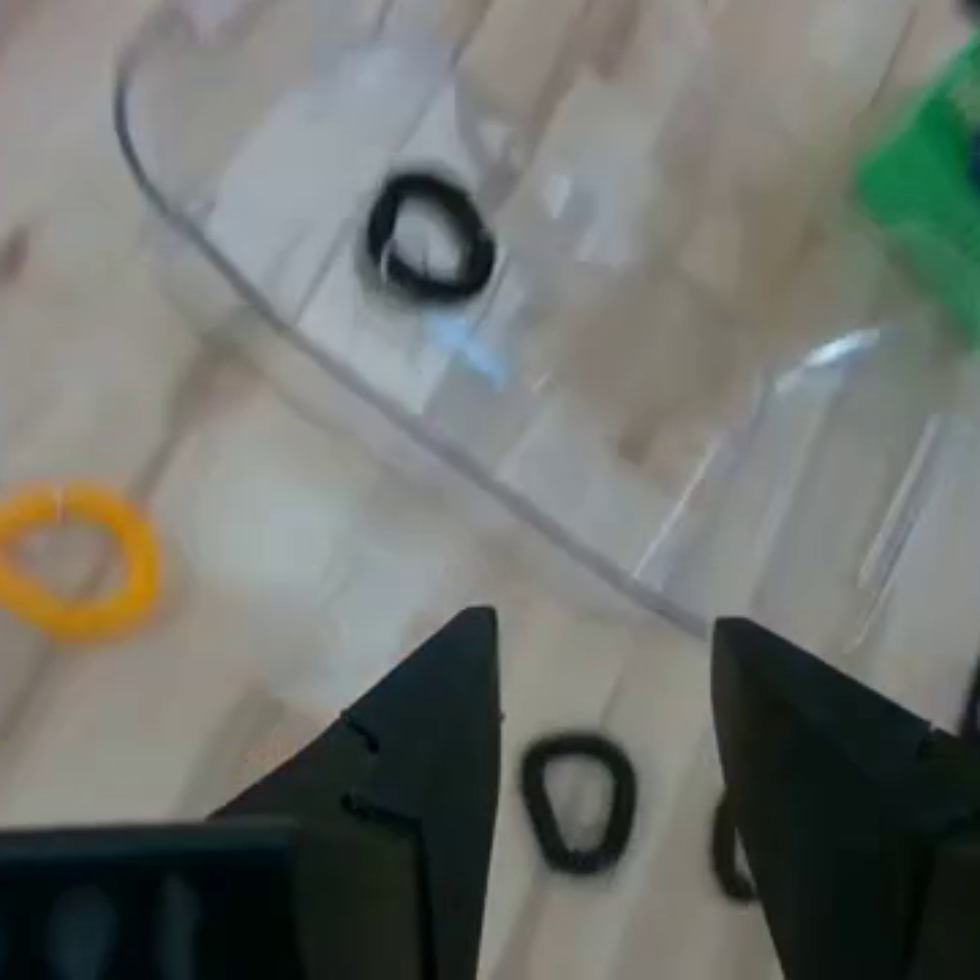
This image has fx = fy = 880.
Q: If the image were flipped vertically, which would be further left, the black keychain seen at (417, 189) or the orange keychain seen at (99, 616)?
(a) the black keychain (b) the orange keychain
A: (b)
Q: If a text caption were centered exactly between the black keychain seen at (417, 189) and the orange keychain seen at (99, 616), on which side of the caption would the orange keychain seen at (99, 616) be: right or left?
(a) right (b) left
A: (b)
